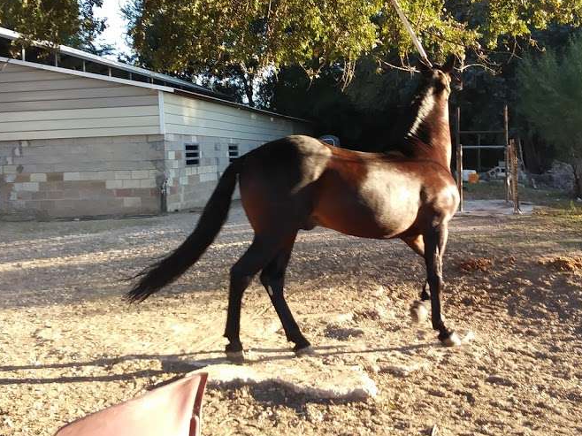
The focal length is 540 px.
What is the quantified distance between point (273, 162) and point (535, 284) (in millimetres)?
3738

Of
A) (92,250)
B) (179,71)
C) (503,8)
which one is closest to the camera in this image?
(503,8)

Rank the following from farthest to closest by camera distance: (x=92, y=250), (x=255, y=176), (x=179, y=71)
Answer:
(x=92, y=250), (x=179, y=71), (x=255, y=176)

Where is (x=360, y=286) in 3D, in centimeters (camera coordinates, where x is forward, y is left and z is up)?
(624, -81, -78)

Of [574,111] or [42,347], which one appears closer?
[42,347]

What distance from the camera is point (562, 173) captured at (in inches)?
858

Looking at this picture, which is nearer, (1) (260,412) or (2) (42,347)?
(1) (260,412)

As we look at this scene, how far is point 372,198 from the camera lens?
165 inches

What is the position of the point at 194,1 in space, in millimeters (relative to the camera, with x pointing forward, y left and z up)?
(6945, 1233, 2786)

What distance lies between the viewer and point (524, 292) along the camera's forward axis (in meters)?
5.83

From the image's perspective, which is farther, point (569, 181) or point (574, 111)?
point (569, 181)

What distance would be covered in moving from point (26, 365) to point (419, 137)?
374 cm

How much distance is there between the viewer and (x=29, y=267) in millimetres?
8468

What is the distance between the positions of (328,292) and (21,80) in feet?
38.7

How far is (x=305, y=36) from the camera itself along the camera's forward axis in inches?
297

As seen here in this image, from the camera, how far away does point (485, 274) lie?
656 centimetres

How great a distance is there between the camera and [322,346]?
438cm

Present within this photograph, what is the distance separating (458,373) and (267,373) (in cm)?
135

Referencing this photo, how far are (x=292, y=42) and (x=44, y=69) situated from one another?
8996 millimetres

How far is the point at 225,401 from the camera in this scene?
3.52 m

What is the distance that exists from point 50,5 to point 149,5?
54.1 inches

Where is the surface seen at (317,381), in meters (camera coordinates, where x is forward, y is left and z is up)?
(3.61, -0.18, -1.06)

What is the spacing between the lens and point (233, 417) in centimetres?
334
